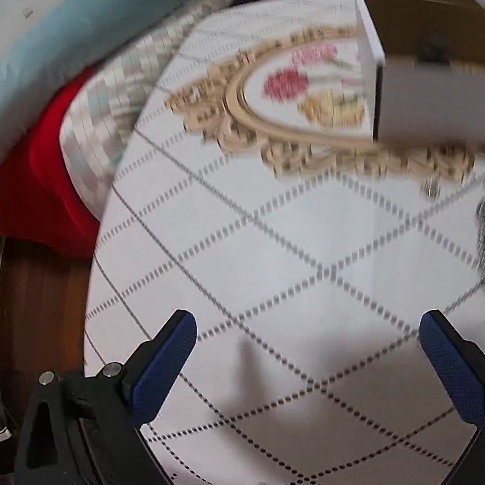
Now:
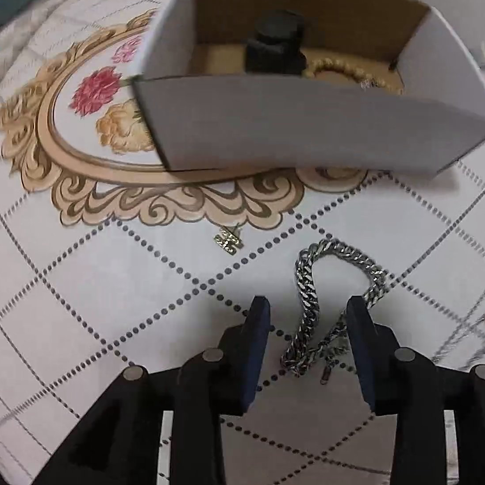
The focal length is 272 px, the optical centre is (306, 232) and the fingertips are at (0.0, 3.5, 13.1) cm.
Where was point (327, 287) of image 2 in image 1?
out of view
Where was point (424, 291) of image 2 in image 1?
out of view
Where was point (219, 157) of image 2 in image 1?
[418, 128]
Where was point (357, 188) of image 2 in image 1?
out of view
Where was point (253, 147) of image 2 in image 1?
[443, 120]
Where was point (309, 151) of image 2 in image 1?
[476, 129]
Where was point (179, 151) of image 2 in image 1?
[389, 124]
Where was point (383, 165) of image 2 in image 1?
out of view
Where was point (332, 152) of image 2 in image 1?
out of view
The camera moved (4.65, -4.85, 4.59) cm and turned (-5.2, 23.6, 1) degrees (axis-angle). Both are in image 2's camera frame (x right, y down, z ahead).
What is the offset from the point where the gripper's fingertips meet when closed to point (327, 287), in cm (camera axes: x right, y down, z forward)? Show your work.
Same point in image 1: out of view, so can't triangulate
Depth ≈ 13.6 cm
Right of the camera = (x - centre x) · depth / focal length = (327 - 306) · 13.6 / 272 = 1.0 cm
Down from the camera = (y - centre y) · depth / focal length = (287 - 232) · 13.6 / 272 = 2.8 cm
Offset = (right, down, depth) - fingertips = (1.0, 2.8, 13.6) - (0.0, 3.5, 13.1) = (1.0, -0.7, 0.5) cm
Is that point where the fingertips would close? maybe
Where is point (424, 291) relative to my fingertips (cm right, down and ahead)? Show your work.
Same point in image 1: out of view, so can't triangulate
Depth ≈ 14.9 cm
Right of the camera ≈ 7.0 cm
Down from the camera ≈ 3.5 cm
Offset = (right, down, depth) - fingertips = (7.0, 3.5, 14.9) - (0.0, 3.5, 13.1) = (7.0, 0.0, 1.8) cm
Is that point where the fingertips would close? no
